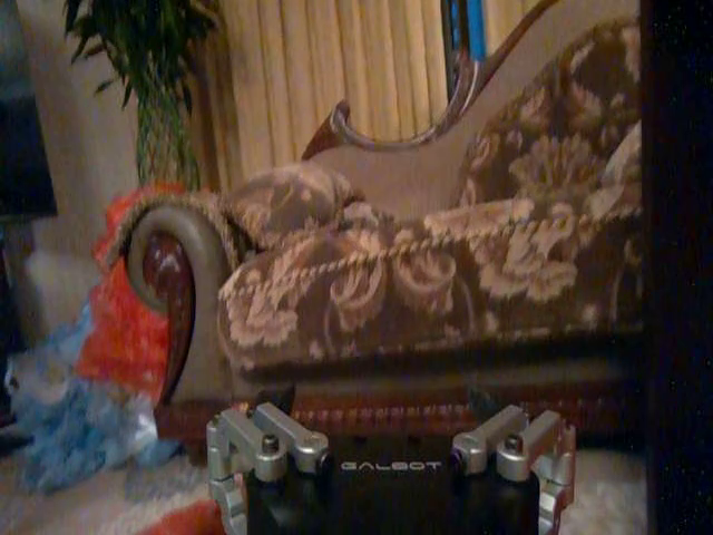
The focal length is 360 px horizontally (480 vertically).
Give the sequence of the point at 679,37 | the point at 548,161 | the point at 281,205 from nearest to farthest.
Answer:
the point at 679,37 → the point at 281,205 → the point at 548,161

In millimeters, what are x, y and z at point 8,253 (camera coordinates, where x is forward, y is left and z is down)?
(1906, 1858, -84)

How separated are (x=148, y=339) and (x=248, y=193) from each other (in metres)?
0.546

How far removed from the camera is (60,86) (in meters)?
2.079

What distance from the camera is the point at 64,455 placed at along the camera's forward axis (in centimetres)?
113.7

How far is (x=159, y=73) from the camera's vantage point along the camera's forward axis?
6.199ft

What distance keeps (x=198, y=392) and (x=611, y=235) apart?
1.065 metres

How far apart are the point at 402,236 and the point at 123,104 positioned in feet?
7.070

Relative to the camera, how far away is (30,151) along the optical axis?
1844mm

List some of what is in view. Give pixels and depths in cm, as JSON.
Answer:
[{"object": "plant", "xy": [150, 50], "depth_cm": 184.9}]

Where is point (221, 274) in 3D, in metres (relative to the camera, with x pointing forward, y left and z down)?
(1.006, 0.385, 0.000)

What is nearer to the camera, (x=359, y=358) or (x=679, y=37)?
(x=679, y=37)

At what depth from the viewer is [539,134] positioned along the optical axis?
4.202 feet

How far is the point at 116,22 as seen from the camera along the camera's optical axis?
177.6 centimetres

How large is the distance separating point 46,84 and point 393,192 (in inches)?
79.97

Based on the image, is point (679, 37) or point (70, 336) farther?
point (70, 336)

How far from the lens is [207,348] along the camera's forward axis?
3.328ft

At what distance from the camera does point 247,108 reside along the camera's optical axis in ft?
8.067
